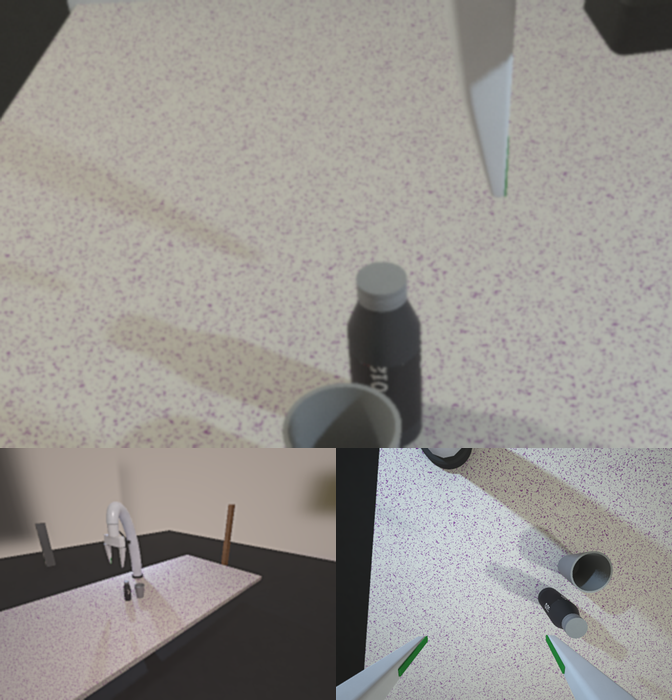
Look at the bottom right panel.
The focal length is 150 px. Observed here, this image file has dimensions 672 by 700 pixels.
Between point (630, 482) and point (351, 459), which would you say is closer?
point (630, 482)

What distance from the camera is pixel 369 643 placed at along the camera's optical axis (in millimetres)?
342

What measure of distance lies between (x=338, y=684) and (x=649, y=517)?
195.0cm

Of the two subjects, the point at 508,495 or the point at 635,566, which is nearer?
the point at 508,495

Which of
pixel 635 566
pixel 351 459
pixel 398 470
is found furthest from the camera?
pixel 351 459

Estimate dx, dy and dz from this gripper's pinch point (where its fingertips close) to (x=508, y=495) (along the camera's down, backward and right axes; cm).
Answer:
(-20.3, -16.2, 2.3)

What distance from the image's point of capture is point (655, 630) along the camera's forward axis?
347 mm

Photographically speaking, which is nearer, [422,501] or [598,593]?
[422,501]

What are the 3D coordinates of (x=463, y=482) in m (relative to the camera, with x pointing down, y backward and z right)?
(-0.170, -0.289, -0.076)

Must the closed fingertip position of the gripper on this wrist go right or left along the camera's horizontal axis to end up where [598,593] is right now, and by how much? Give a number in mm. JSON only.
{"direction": "right", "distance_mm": 216}

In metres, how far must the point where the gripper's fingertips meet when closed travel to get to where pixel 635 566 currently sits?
0.35

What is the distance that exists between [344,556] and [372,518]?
1.014 feet

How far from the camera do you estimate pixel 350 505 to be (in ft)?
3.05

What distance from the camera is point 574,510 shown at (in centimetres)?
30.0

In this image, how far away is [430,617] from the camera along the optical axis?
0.33m

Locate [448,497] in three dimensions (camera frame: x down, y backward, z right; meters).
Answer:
(-0.144, -0.293, -0.104)

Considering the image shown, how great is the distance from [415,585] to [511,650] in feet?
0.82

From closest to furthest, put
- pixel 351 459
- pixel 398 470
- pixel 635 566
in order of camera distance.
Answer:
pixel 398 470 < pixel 635 566 < pixel 351 459

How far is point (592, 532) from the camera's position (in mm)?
308

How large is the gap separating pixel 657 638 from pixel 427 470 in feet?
1.96

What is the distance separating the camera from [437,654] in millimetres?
350

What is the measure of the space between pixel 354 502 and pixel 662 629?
1.48m

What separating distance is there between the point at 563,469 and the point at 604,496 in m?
0.10

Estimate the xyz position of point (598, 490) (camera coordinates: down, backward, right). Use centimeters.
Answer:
(-15.8, -29.5, 18.0)

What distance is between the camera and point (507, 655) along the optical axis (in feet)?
1.16

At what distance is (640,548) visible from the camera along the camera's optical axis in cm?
31.5
